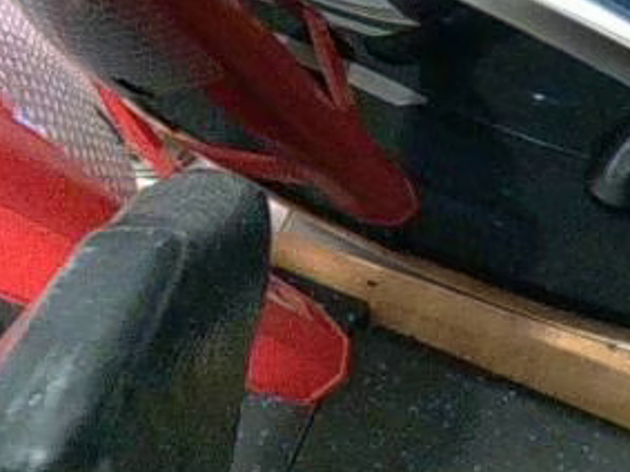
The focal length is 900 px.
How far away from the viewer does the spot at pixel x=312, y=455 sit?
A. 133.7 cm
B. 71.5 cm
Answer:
B
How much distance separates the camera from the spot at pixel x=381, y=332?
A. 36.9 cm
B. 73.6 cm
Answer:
B
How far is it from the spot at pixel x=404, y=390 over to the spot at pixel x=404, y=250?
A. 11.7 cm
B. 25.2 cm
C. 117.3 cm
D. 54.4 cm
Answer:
A
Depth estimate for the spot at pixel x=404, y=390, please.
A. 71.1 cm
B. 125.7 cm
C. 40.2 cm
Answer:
A
